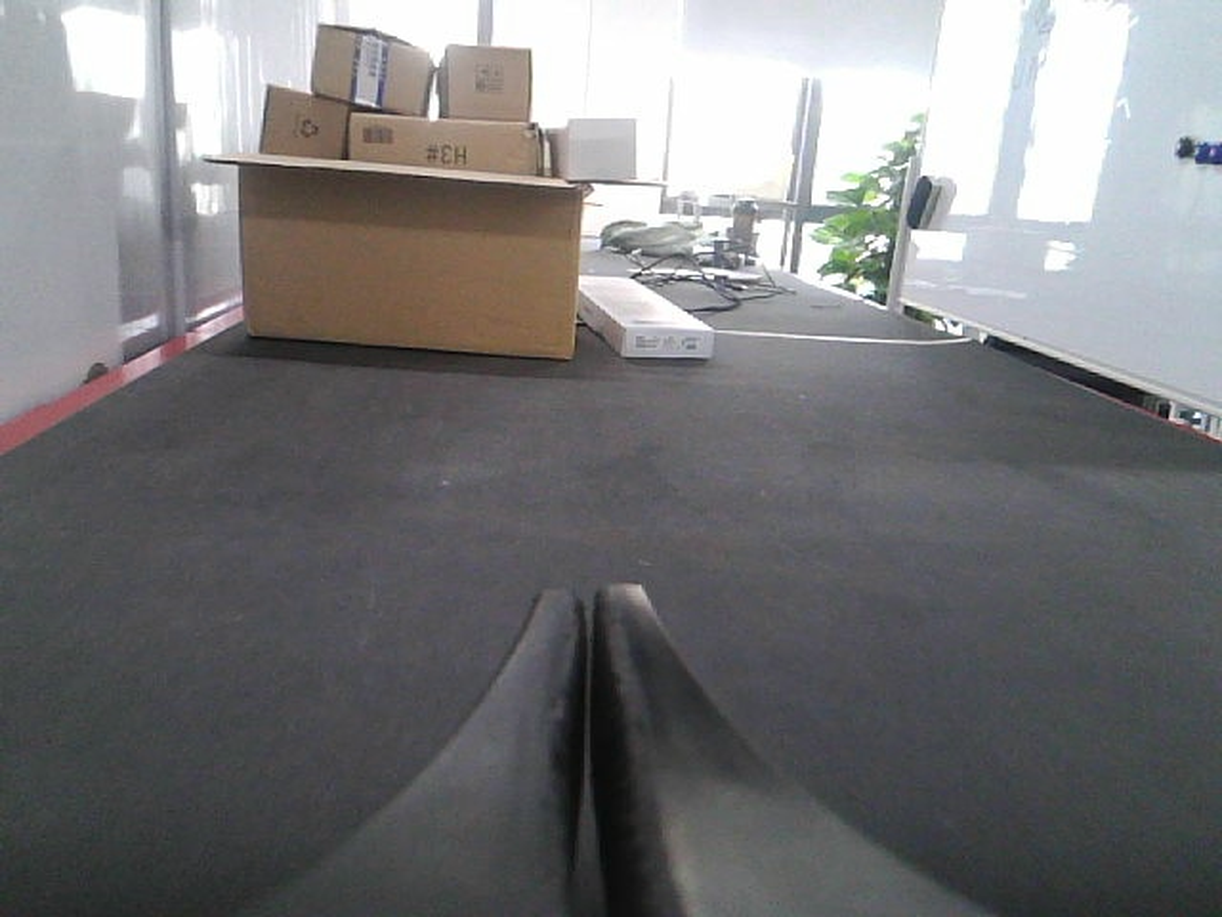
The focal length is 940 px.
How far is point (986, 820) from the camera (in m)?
0.42
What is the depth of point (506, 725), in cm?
8.4
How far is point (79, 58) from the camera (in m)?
1.05
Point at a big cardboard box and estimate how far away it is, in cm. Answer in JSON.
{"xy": [363, 253], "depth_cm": 124.7}
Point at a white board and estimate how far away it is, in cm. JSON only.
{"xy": [1075, 243], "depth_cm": 148.9}
